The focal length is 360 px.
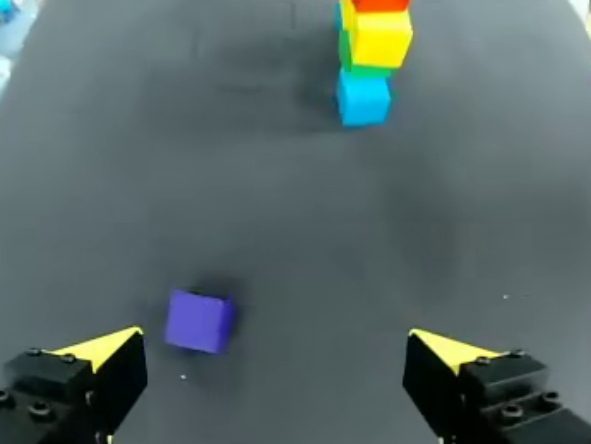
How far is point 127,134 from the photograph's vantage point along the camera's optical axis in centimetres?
24.8

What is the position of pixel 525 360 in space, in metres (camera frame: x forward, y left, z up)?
(0.072, -0.057, -0.035)

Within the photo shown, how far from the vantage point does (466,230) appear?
0.768 ft

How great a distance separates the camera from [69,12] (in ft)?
0.949

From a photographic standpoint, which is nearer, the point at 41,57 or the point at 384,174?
the point at 384,174

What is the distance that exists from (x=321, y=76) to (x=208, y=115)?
0.303 ft

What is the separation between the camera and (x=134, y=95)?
0.258 metres

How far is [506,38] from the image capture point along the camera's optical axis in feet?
0.931

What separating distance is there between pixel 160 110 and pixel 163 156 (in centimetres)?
4.1

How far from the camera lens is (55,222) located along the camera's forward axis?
9.02 inches

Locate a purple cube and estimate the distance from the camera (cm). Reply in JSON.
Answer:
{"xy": [199, 321], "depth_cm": 18.8}

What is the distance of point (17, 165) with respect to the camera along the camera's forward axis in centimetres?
24.1

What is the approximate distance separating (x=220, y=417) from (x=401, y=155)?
21.5cm

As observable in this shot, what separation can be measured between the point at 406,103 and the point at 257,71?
0.390 ft

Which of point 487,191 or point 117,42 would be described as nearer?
point 487,191

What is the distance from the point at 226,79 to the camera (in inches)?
10.30

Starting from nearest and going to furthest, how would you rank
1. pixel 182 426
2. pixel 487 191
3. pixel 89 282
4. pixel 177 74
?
pixel 182 426 < pixel 89 282 < pixel 487 191 < pixel 177 74

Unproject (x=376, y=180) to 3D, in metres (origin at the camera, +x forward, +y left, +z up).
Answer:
(0.242, -0.055, 0.028)

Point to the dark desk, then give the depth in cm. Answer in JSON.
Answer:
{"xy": [223, 91], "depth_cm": 25.9}
